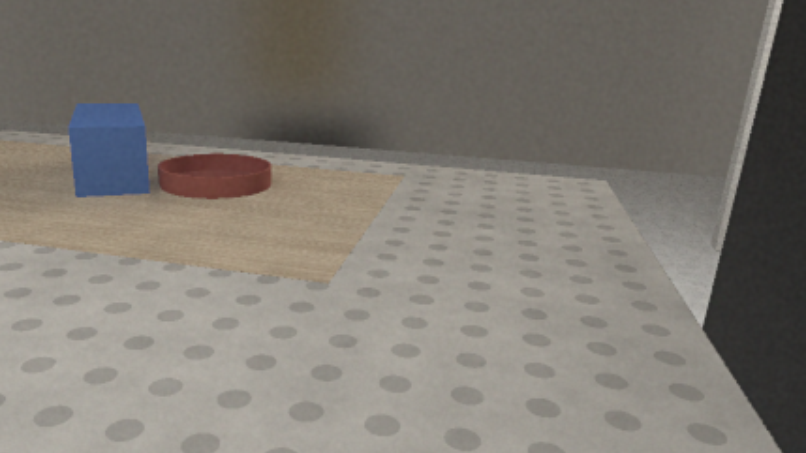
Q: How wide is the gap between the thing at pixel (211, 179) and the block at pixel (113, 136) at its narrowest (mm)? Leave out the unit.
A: 9
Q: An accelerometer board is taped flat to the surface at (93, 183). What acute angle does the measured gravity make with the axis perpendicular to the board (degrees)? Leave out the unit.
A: 90
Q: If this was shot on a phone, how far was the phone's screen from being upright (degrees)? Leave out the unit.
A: 18
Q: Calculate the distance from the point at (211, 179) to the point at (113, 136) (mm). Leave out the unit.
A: 91
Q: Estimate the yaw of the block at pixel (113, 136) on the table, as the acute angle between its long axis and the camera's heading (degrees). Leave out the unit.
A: 26
